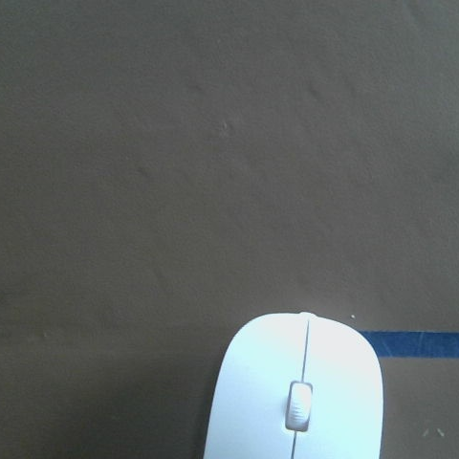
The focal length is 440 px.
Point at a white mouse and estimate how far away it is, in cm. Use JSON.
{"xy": [297, 394], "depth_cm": 14.0}
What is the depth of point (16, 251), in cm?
16.6
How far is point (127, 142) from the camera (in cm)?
16.1
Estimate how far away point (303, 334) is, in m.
0.145
